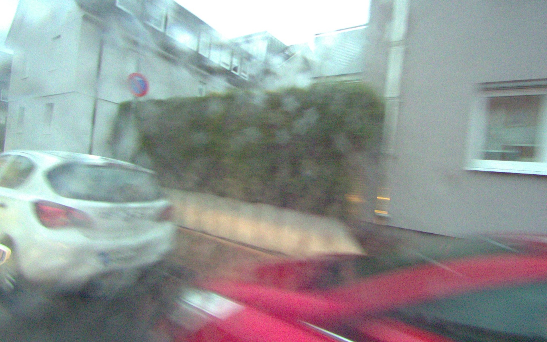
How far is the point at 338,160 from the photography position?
14.0 ft

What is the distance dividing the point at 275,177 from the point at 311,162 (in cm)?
71

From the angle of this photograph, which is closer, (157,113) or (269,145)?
(269,145)

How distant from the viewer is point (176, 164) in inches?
243

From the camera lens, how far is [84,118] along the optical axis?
10942mm

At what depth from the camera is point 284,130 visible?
4.65 meters

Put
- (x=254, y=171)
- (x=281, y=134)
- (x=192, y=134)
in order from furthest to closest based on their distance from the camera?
1. (x=192, y=134)
2. (x=254, y=171)
3. (x=281, y=134)

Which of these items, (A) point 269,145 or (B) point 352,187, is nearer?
(B) point 352,187

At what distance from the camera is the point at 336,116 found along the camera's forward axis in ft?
13.9

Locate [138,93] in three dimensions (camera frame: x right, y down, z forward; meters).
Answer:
(-3.46, -2.08, 7.11)

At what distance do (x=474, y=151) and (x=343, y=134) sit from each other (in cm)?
224

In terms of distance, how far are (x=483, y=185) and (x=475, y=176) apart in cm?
16

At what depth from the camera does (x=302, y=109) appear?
14.7 ft

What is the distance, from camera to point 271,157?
4.81 metres

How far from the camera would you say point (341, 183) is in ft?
13.9

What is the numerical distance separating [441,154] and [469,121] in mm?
614

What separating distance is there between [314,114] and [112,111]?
10605mm

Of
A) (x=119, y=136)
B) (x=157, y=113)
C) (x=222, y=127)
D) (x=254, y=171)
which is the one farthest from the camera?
(x=119, y=136)

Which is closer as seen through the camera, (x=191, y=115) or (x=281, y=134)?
(x=281, y=134)

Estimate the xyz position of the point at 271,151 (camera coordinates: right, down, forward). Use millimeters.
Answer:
(-46, -452, 4797)

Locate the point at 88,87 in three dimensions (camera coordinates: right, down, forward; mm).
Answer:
(-7252, -3403, 10924)

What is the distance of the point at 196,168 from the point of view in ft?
19.2

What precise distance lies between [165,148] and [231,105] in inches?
81.0
